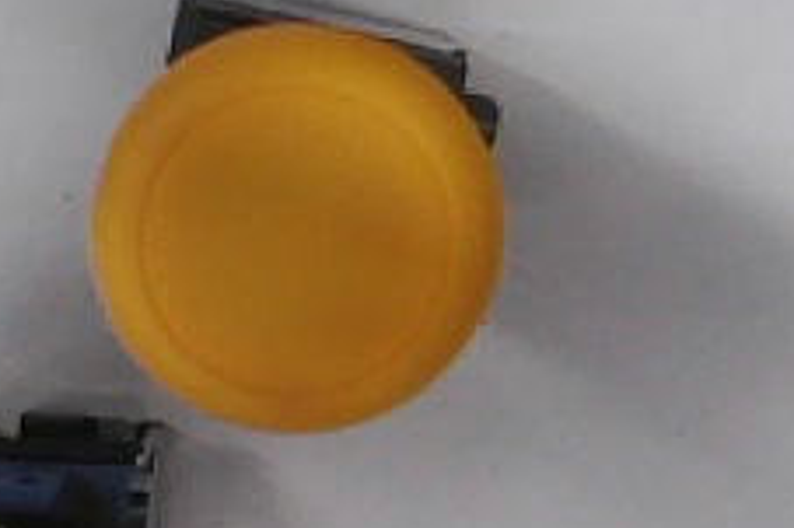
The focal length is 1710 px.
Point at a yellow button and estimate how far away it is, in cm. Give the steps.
Position in the image: (302, 190)
Opposite edges: (96, 227), (501, 227)
Span in pixels = 501 − 96 = 405 px
Real span ≈ 3.8 cm
Depth = focal length × real span / span in pixels = 1710 × 3.8 / 405 = 16.0 cm
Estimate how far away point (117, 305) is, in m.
0.16
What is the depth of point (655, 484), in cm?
24.0
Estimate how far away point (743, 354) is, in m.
0.24
